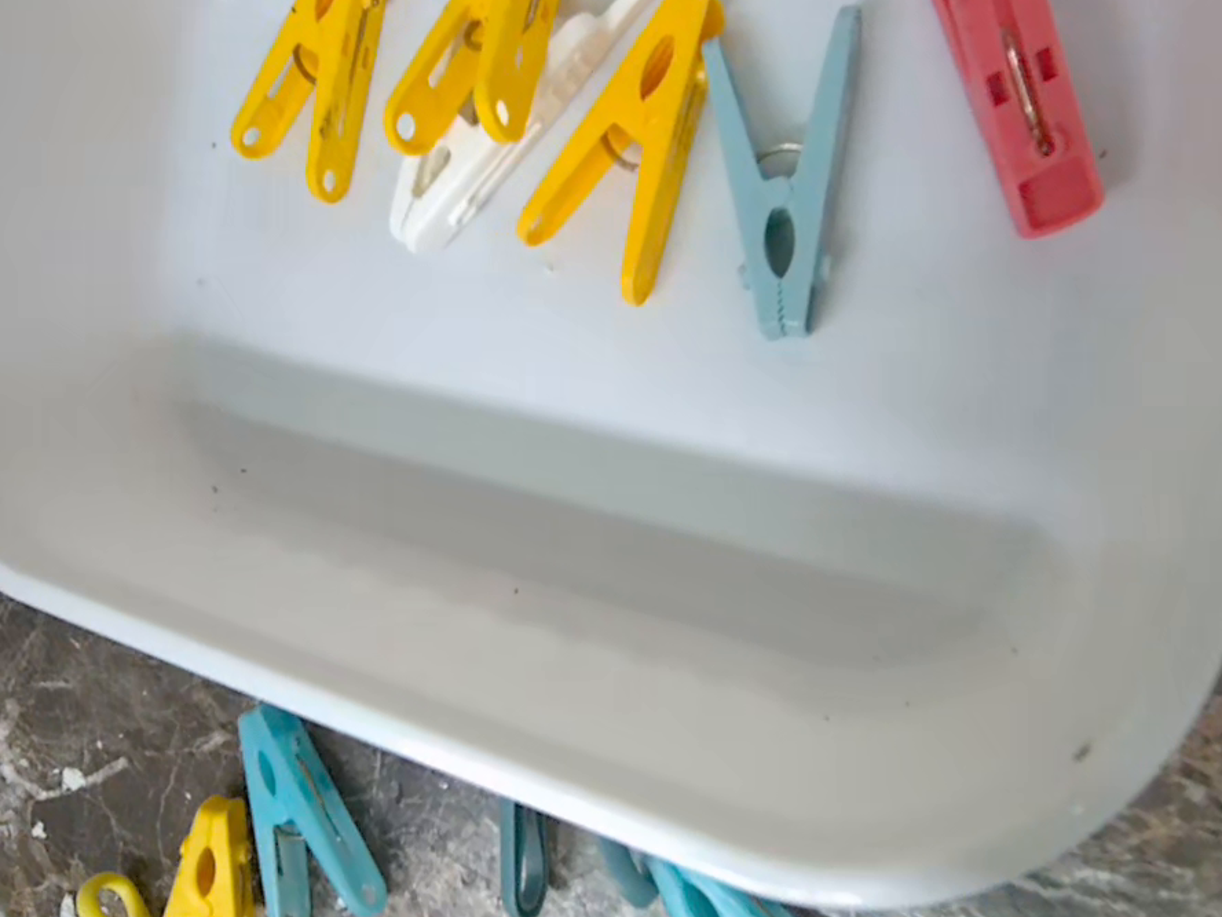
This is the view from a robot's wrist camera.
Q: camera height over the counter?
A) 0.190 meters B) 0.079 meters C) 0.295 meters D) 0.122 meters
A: A
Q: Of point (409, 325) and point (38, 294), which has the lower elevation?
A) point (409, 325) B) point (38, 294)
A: A
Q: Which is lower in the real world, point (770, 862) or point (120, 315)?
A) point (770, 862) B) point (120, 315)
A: B
